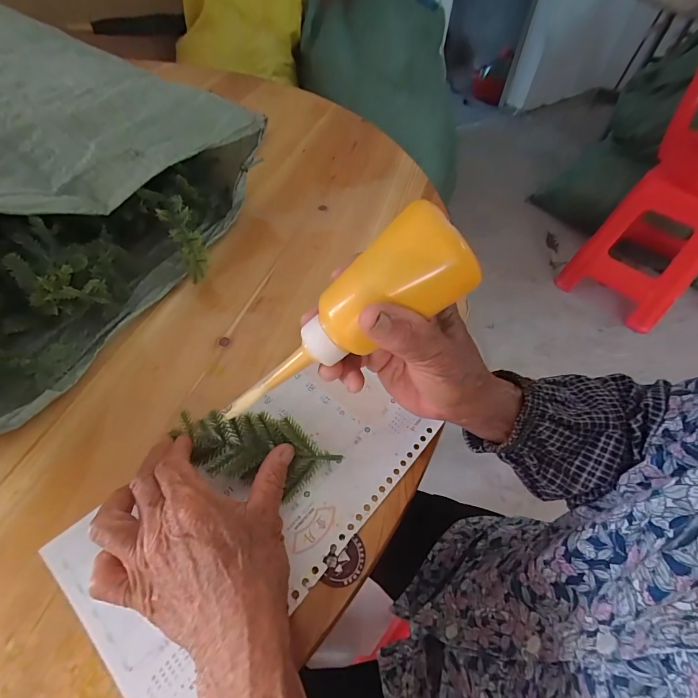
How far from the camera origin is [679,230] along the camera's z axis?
1.162m

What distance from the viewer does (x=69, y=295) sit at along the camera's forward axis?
0.295m

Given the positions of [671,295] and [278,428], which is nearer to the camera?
[278,428]

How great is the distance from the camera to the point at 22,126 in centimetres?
33.4

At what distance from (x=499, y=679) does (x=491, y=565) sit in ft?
0.280

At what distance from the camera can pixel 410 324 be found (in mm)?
191

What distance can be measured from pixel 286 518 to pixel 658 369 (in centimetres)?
140.6

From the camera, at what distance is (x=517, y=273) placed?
141.3 centimetres

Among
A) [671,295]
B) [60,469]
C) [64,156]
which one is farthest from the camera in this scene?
[671,295]

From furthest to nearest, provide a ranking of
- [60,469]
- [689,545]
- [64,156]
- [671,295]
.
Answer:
[671,295] → [64,156] → [60,469] → [689,545]

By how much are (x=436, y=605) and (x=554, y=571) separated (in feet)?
0.492

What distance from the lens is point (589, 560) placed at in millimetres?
258

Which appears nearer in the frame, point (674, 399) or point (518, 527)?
point (674, 399)

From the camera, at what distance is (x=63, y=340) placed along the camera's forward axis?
33.3cm

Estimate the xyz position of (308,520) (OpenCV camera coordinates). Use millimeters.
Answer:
(-28, 117, 252)

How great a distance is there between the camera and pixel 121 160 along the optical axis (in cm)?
36.1

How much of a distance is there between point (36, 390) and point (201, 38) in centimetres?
124.0

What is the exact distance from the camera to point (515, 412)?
0.830 ft

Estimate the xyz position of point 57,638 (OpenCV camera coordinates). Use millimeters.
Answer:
(-167, 165, 211)

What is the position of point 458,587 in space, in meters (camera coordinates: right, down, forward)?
(0.110, 0.240, 0.371)

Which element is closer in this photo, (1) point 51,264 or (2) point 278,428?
(2) point 278,428

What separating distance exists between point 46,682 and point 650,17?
215.8 cm

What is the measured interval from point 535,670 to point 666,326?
136.8 cm
